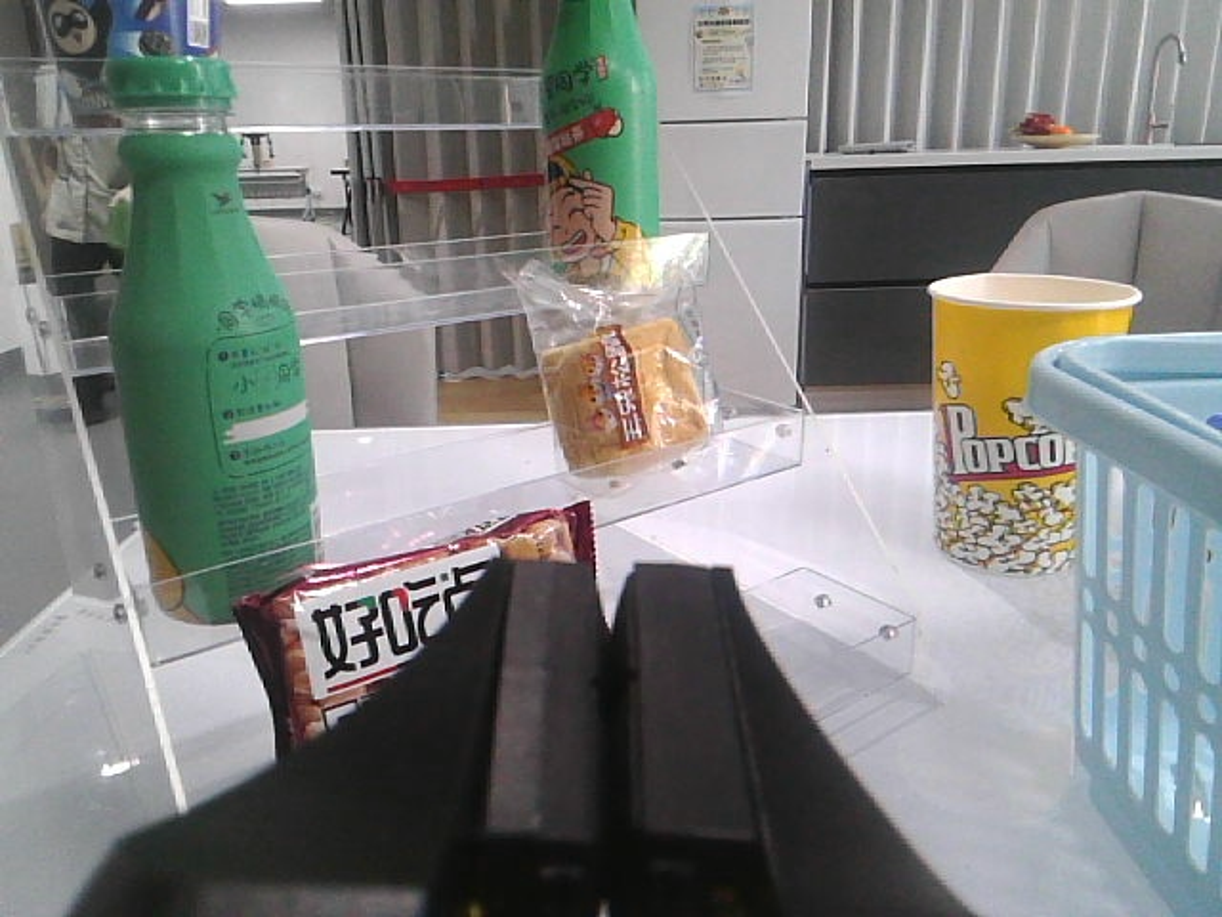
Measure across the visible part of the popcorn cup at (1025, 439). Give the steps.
Actual size ≈ 19.7 cm
Opposite edges: (1017, 571), (1036, 276)
Size in pixels = sqrt((1036 - 1017)^2 + (571 - 276)^2) = 296 px
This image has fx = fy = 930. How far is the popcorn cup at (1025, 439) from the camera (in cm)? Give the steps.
Depth = focal length * actual size / size in pixels = 930 * 19.7 / 296 = 61.9 cm
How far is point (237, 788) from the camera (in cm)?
6.8
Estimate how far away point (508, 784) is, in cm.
7.6
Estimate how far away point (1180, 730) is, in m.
0.325
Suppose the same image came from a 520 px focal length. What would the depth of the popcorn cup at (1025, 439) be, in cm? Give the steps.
Depth = focal length * actual size / size in pixels = 520 * 19.7 / 296 = 34.6 cm
